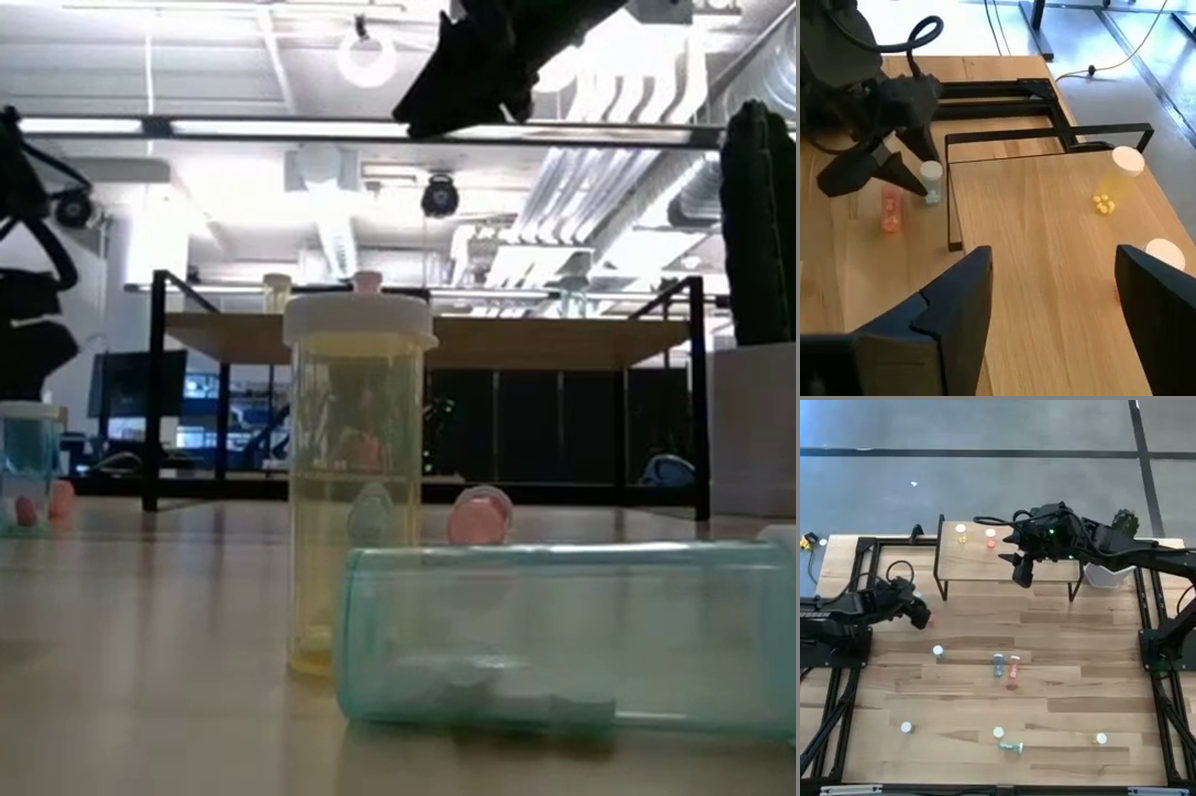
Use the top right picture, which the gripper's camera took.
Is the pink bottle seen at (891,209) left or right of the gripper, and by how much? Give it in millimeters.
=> left: 177 mm
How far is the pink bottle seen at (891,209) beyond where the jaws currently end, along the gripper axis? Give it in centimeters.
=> around 30.7 cm
